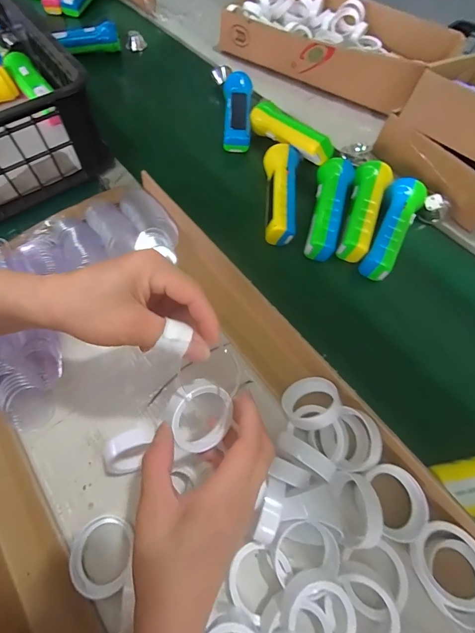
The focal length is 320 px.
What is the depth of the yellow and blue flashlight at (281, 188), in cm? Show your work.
Edge pixels: (281, 143), (281, 246)
True size ≈ 14.9 cm
Apparent size = 246 − 143 = 103 px
Distance from the camera = focal length × true size / apparent size = 320 × 14.9 / 103 = 46.3 cm
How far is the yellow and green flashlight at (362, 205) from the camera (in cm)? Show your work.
Edge pixels: (379, 160), (344, 261)
True size ≈ 15.1 cm
Apparent size = √((379 − 344)² + (261 − 160)²) = 107 px
Distance from the camera = focal length × true size / apparent size = 320 × 15.1 / 107 = 45.2 cm
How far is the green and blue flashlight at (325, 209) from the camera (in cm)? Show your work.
Edge pixels: (340, 157), (313, 260)
True size ≈ 15.1 cm
Apparent size = √((340 − 313)² + (260 − 157)²) = 106 px
Distance from the camera = focal length × true size / apparent size = 320 × 15.1 / 106 = 45.6 cm
